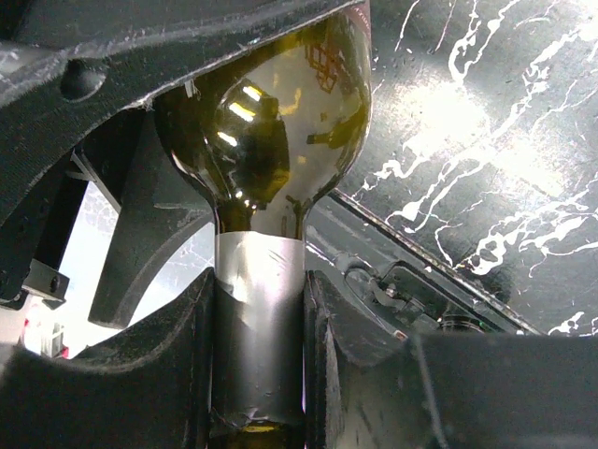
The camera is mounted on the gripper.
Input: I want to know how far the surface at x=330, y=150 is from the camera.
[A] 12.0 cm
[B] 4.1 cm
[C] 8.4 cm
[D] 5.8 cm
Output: A
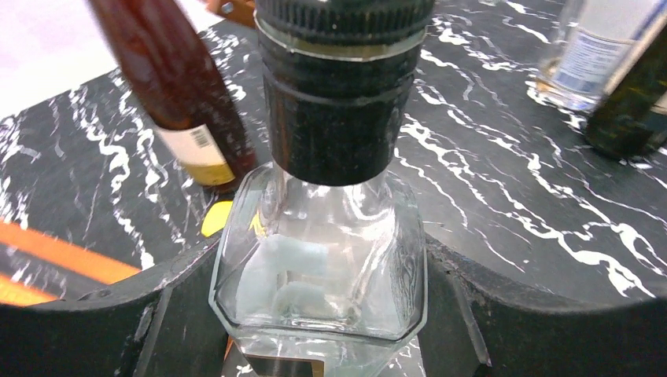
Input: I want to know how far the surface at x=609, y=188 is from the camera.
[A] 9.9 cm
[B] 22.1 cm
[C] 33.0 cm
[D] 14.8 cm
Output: C
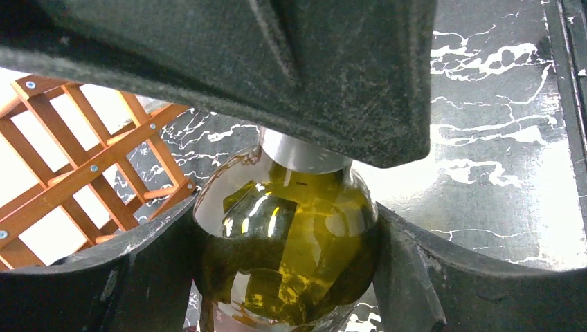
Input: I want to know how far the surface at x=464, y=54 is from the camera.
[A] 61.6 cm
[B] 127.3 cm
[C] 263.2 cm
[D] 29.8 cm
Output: D
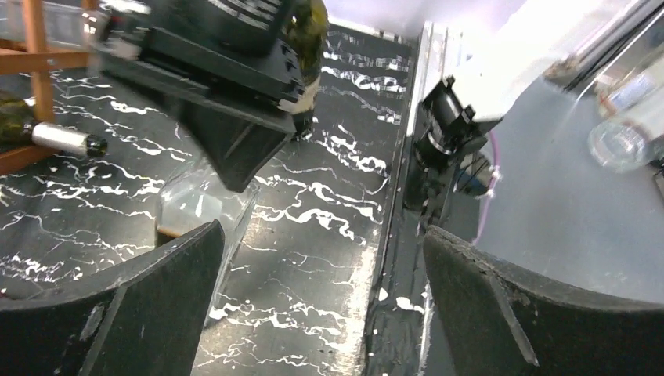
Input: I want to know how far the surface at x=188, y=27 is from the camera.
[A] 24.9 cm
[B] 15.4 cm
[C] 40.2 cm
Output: B
